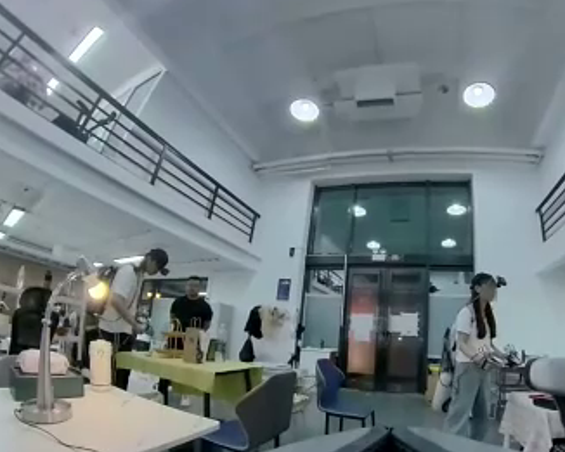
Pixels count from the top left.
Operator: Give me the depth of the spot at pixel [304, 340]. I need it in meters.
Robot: The estimated depth of the spot at pixel [304, 340] from the camera is 4.98 m.
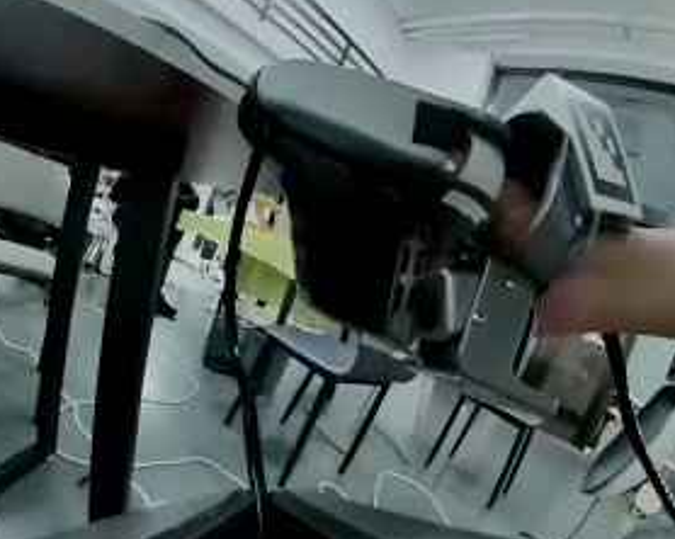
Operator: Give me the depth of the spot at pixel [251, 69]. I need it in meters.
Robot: The estimated depth of the spot at pixel [251, 69] from the camera is 3.43 m.
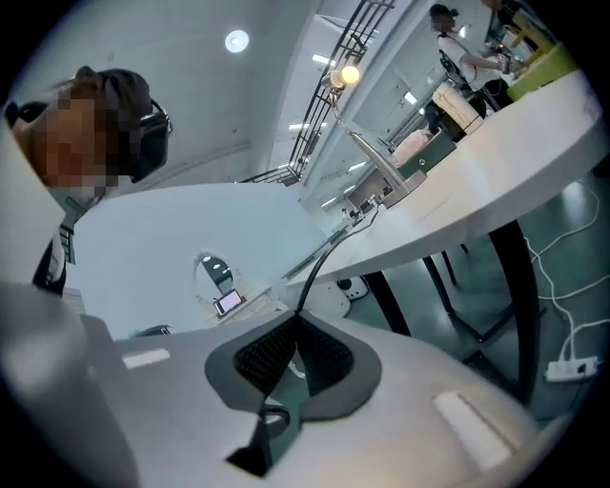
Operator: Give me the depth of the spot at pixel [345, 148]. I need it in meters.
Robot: The estimated depth of the spot at pixel [345, 148] from the camera is 3.55 m.
